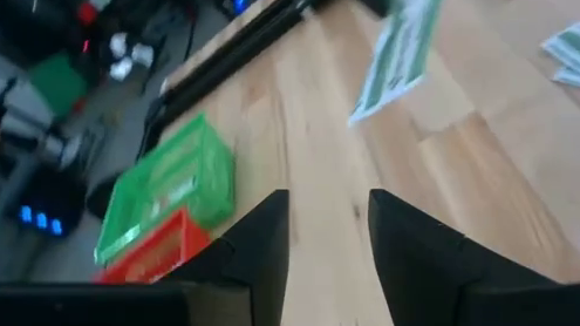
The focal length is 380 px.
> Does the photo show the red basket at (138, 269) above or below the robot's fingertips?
Below.
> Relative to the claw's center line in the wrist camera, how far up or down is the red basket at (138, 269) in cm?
Down by 17.1 cm.
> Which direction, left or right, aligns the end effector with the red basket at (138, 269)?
Left.
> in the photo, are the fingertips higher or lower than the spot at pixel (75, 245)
Higher.
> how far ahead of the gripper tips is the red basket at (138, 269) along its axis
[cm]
~18.8 cm.
